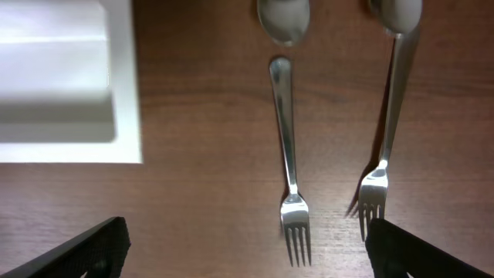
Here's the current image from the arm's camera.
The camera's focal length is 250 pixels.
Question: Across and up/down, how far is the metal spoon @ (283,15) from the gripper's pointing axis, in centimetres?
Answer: Right 3.1 centimetres, up 7.8 centimetres.

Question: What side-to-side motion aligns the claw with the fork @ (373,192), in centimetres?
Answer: Right 12.1 centimetres.

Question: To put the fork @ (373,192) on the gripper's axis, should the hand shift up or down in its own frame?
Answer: Down.

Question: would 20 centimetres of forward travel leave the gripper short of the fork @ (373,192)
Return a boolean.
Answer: False

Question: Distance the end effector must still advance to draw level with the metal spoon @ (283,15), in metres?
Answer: 0.158 metres.

